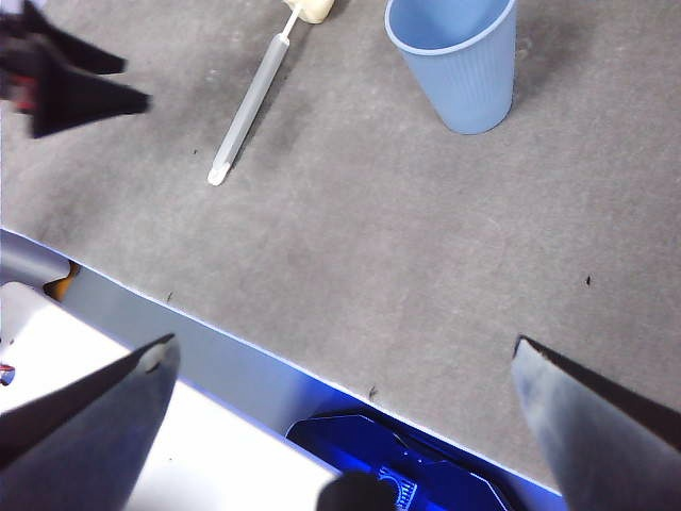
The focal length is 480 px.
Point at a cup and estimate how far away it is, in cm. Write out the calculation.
Position in the image: (464, 79)
Edge pixels: (409, 67), (513, 67)
Size in the image = 513 − 409 = 104 px
Real size ≈ 7.3 cm
Distance = focal length × real size / size in the image = 480 × 7.3 / 104 = 33.7 cm
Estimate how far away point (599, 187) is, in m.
0.329
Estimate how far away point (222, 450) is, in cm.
36.9
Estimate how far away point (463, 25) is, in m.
0.355
